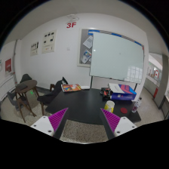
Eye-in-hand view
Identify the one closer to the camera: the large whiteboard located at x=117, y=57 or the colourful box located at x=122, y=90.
The colourful box
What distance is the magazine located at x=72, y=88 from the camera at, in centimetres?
Approximately 94.1 cm
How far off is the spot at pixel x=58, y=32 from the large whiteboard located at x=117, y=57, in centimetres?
Approximately 169.4 cm
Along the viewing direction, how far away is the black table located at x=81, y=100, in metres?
Approximately 0.719 m
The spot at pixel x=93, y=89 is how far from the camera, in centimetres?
Approximately 98.0 cm
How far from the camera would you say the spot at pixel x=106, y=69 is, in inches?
Approximately 45.5 in
